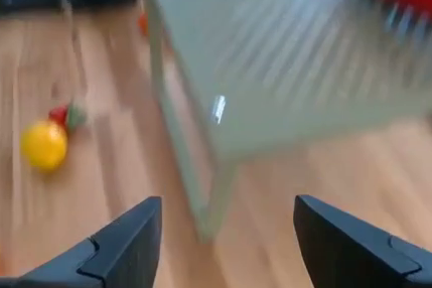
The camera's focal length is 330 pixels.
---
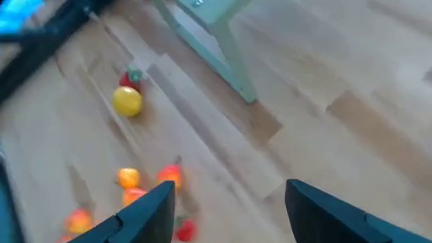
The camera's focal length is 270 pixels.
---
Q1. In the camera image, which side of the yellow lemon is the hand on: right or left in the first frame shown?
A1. Right

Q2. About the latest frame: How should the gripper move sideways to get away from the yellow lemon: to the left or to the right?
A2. Right

